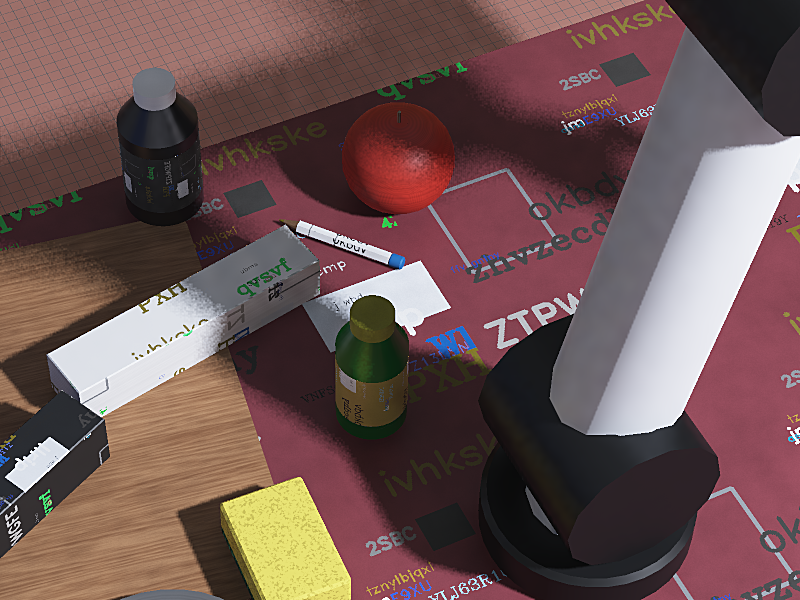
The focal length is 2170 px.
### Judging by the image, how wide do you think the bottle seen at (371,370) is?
0.05 m

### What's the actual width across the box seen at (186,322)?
0.06 m

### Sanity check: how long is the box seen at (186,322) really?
0.20 m

